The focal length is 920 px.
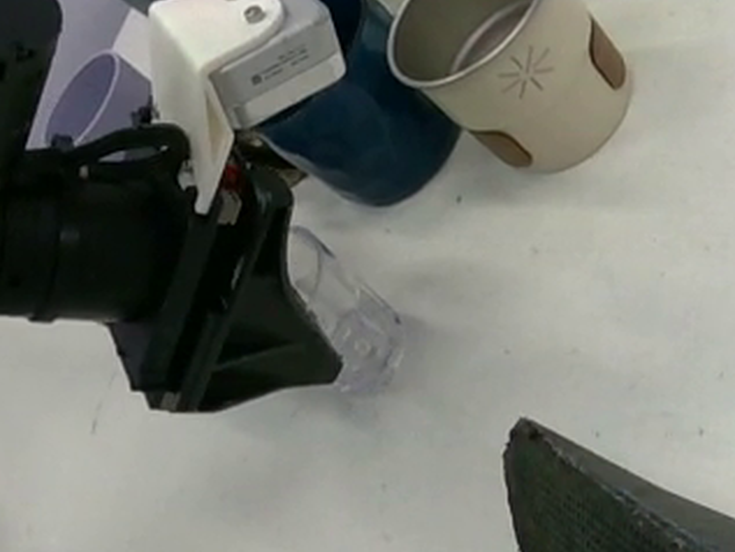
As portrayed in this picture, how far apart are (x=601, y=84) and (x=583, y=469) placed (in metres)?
0.303

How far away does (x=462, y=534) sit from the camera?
1.217 feet

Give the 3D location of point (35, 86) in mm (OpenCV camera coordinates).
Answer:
(-93, -53, 248)

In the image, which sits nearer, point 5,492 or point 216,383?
point 216,383

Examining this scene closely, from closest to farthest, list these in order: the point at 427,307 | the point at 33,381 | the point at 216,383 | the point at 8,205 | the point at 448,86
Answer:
the point at 8,205 < the point at 216,383 < the point at 448,86 < the point at 427,307 < the point at 33,381

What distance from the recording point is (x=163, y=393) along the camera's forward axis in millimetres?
332

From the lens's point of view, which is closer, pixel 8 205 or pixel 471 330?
pixel 8 205

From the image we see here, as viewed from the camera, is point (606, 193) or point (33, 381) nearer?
point (606, 193)

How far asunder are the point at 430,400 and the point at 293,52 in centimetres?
19.1

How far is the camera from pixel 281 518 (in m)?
0.437

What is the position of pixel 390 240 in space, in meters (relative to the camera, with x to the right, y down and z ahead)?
(0.011, -0.018, 0.476)

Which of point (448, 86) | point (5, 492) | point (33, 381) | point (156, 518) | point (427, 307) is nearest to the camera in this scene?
point (448, 86)

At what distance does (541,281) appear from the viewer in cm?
40.4

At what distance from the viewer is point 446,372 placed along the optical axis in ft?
1.358

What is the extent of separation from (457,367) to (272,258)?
0.415ft

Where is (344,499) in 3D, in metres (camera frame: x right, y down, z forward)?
(-0.011, 0.103, 0.418)

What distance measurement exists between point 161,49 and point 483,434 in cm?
20.5

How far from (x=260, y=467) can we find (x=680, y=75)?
0.870 ft

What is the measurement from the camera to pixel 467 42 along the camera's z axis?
1.415 ft

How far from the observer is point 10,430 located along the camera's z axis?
0.654m

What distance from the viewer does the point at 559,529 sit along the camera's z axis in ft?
0.414

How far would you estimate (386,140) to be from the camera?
0.449 m

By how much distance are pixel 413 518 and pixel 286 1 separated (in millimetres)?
221
